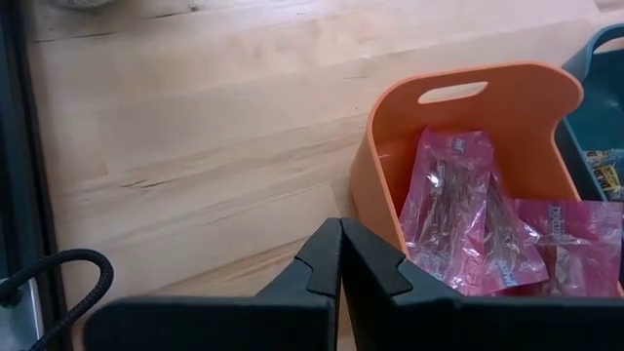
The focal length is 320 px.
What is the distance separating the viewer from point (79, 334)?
176mm

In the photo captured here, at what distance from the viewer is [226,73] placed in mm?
233

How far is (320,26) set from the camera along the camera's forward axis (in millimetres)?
260

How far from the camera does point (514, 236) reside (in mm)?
208

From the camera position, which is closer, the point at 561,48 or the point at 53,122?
the point at 53,122

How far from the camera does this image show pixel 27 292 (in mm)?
160

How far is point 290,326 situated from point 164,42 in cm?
25.1

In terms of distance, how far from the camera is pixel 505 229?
0.208 meters

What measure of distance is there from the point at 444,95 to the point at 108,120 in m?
0.251

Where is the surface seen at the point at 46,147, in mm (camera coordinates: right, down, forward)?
(-169, -19, 198)

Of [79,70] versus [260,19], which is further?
[260,19]

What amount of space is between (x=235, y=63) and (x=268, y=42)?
0.107 feet

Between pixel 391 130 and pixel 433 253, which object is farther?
pixel 391 130

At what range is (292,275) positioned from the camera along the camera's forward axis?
6.6 centimetres

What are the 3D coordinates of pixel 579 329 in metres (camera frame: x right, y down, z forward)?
(0.030, 0.017, 0.036)

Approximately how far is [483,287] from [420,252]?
0.046m

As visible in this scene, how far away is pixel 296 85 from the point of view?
243 millimetres

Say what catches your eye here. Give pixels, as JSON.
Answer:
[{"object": "red bin", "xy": [468, 79]}]
